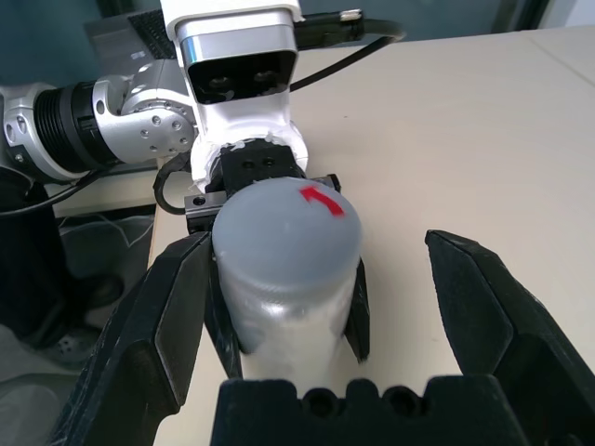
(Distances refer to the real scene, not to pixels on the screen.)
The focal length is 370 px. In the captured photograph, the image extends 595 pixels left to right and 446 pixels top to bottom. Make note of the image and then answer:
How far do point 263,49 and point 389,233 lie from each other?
25.1 cm

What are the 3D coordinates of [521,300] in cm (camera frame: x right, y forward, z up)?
(5.2, 8.3, -1.8)

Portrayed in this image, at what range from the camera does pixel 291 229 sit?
12.2cm

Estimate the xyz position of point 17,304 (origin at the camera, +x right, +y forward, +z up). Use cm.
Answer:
(-68.3, 90.1, -20.2)

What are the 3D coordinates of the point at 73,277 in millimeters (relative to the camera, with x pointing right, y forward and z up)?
(-675, 1124, -168)

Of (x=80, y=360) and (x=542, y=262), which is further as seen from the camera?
(x=80, y=360)

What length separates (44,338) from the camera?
1.011 m

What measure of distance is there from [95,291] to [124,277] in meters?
0.097

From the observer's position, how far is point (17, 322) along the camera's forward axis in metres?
0.945

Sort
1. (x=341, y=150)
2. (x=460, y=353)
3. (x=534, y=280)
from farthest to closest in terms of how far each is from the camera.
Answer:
(x=341, y=150) → (x=534, y=280) → (x=460, y=353)

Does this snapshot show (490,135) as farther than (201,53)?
Yes

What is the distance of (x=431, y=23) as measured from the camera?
1.332 m

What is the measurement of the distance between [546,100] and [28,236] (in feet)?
3.451

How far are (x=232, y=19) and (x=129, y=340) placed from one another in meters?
0.119

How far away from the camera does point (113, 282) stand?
116.8 centimetres

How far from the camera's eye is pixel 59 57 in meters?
1.129

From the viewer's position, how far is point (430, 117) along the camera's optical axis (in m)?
0.487

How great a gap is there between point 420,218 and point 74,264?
125.1 centimetres

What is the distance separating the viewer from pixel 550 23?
4.388 feet

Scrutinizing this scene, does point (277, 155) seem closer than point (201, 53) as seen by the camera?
No

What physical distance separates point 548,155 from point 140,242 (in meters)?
1.226

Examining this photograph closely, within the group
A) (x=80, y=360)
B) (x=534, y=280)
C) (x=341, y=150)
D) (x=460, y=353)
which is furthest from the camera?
(x=80, y=360)

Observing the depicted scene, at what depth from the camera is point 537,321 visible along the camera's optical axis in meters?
0.077
